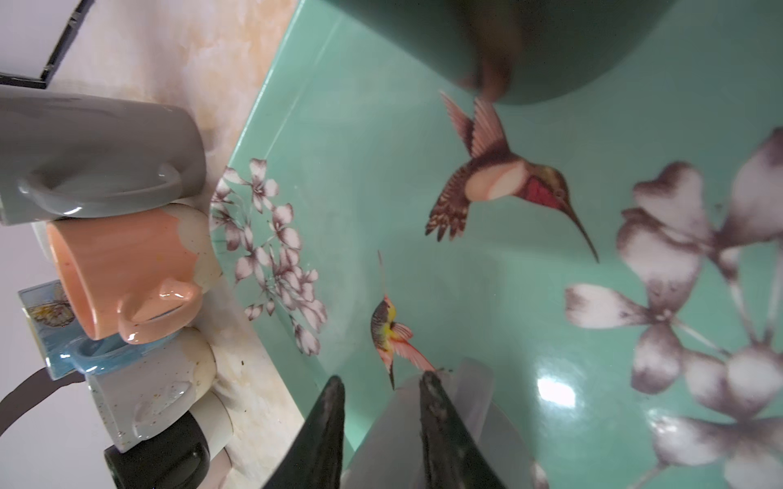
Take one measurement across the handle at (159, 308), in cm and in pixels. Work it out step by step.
True span ≈ 3.3 cm
Opposite edges: (153, 294), (170, 334)
Apparent span = √((170 − 153)² + (334 − 294)²) = 43 px
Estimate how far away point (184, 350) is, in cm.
30.9
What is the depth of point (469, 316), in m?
0.133
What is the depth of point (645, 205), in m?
0.090
